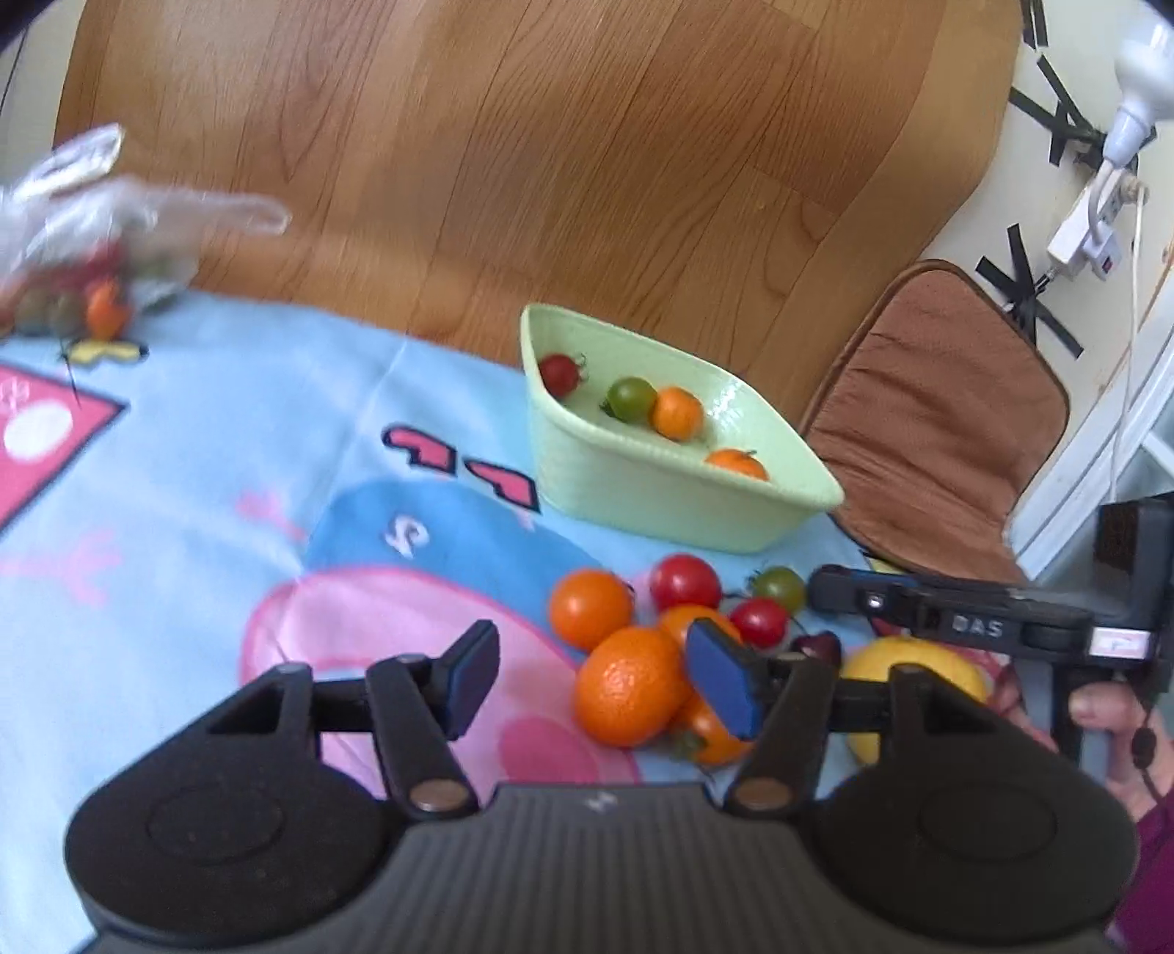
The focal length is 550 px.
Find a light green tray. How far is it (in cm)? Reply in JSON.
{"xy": [609, 472], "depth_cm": 22.9}
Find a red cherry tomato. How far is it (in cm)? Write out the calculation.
Position in the image: (682, 577)
Opposite edges: (648, 583), (719, 580)
Size in the image = sqrt((719 - 648)^2 + (583 - 580)^2) = 71 px
True size ≈ 2.8 cm
Depth = focal length * true size / size in the image = 550 * 2.8 / 71 = 21.7 cm
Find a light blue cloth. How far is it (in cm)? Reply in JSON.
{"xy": [189, 548], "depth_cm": 14.8}
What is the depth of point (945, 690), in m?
0.079
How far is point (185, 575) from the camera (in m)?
0.140
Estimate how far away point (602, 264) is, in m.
0.370
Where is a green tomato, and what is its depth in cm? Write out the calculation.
Position in the image: (629, 398)
Opposite edges: (608, 391), (652, 407)
Size in the image = sqrt((652 - 608)^2 + (407 - 391)^2) = 47 px
True size ≈ 2.9 cm
Depth = focal length * true size / size in the image = 550 * 2.9 / 47 = 33.9 cm
